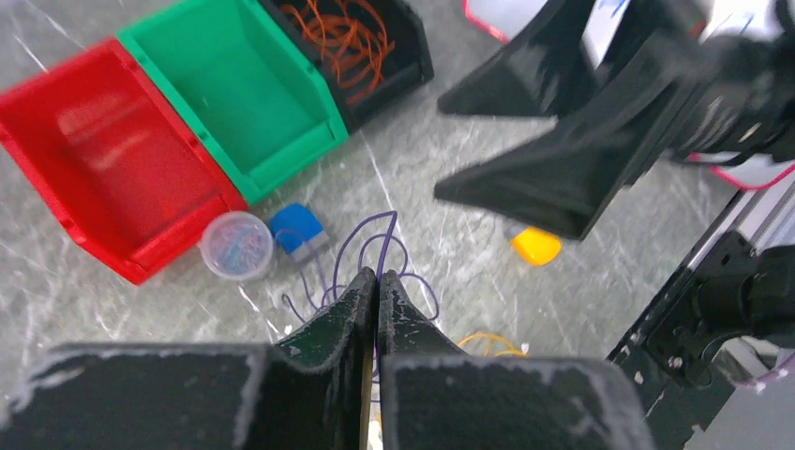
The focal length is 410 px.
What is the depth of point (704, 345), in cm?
43.7
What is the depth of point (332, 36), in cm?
46.3
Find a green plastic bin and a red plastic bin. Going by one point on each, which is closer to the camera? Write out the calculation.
Green plastic bin: pixel (224, 65), depth ≈ 43.9 cm
Red plastic bin: pixel (133, 187), depth ≈ 39.8 cm
Compare the depths: 39.8 < 43.9
Closer: red plastic bin
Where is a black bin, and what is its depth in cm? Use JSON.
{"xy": [407, 67], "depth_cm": 42.9}
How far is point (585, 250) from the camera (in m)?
0.461
